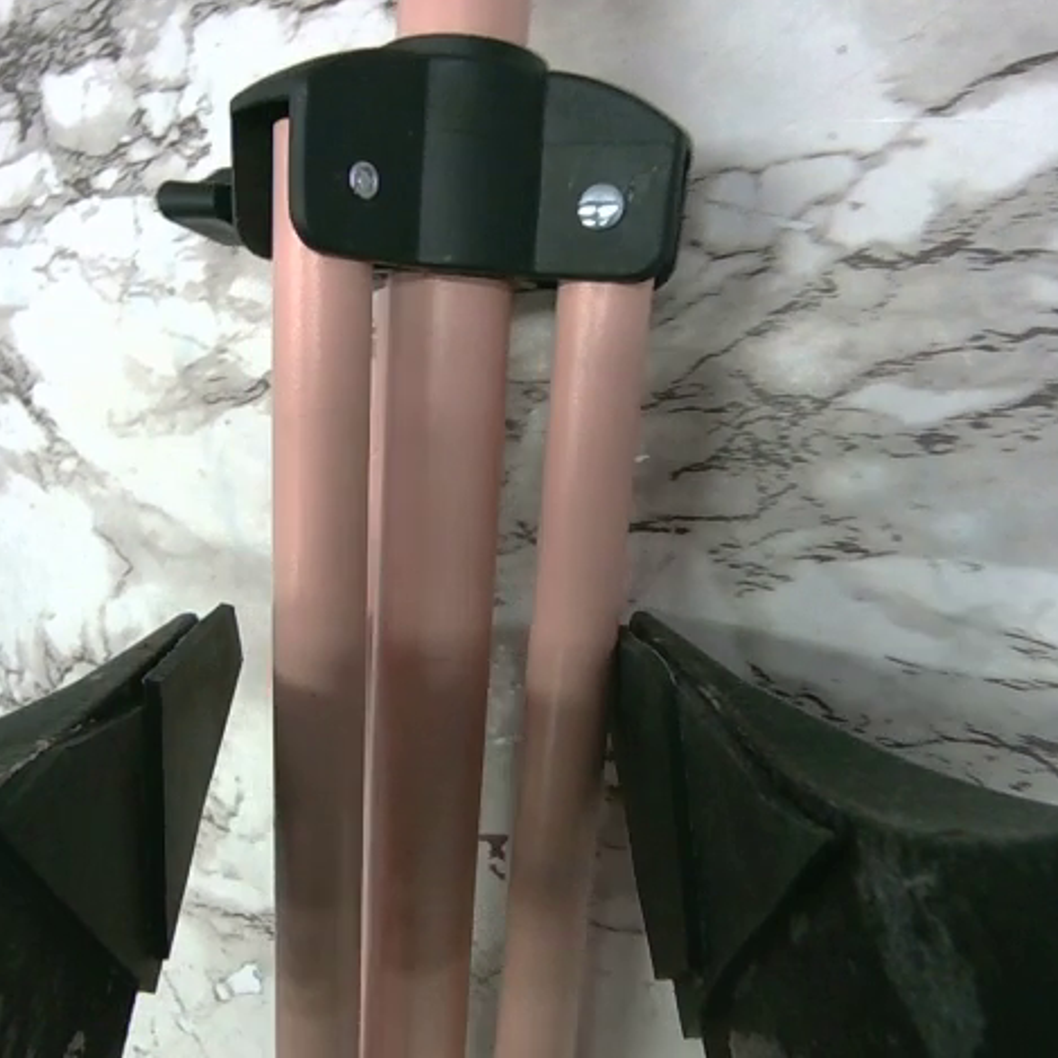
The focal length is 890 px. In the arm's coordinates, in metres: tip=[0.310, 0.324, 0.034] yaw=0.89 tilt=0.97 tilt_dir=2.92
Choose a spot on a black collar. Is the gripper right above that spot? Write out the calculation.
Black collar: at (452, 159)
Going straight down, the gripper lands at: (423, 639)
Gap right in the picture: about 0.027 m
Gap up in the picture: about 0.065 m
Picture right, in the arm's axes = (cos(yaw), sin(yaw)) = (cos(0.89), sin(0.89)) = (0.629, 0.777)
Picture up, in the arm's axes = (-sin(yaw), cos(yaw)) = (-0.777, 0.629)
Move = gap right * picture right + gap up * picture up = 0.027 * (0.629, 0.777) + 0.065 * (-0.777, 0.629) = (-0.034, 0.062) m
Goal = tip + move = (0.310, 0.324) + (-0.034, 0.062) = (0.276, 0.386) m
Distance to move = sqrt((-0.034)^2 + 0.062^2) = 0.071 m
Lined up (within 0.02 m)? 0.071 >= 0.02, so no
